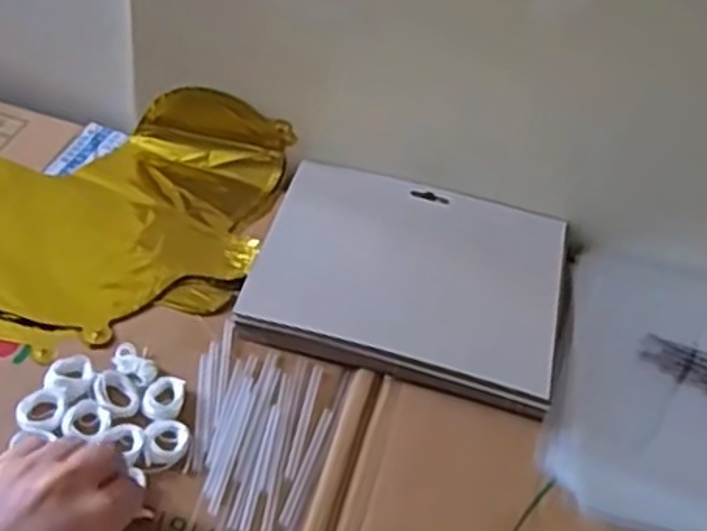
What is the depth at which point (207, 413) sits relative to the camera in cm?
52.5

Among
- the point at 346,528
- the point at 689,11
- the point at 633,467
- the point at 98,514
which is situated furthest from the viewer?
the point at 689,11

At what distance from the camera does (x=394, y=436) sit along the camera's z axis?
540 millimetres

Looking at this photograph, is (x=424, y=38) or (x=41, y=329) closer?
(x=41, y=329)

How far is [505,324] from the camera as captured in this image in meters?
0.595

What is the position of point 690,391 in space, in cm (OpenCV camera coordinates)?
(20.8, 7.8, 59.2)

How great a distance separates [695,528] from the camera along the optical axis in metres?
0.525

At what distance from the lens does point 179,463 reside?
0.501 metres

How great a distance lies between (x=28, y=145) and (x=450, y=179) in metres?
0.324

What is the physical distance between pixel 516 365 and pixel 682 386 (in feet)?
0.356

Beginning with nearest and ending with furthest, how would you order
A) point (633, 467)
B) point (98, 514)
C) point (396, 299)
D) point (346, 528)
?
point (98, 514), point (346, 528), point (633, 467), point (396, 299)

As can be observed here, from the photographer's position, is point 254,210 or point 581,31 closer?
point 254,210

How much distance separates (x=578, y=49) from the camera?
0.868m

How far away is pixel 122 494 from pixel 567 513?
9.64 inches

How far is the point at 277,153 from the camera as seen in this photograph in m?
0.681

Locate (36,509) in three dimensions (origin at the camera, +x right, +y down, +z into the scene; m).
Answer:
(-0.136, 0.105, 0.391)

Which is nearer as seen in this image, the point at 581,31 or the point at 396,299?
the point at 396,299

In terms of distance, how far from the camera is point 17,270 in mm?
582

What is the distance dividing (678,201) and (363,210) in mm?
239

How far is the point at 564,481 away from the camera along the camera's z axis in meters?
0.531

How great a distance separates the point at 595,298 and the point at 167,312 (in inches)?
11.12

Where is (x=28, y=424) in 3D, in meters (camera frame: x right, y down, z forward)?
(-0.178, 0.087, 0.498)

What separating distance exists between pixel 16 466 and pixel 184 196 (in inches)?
11.50
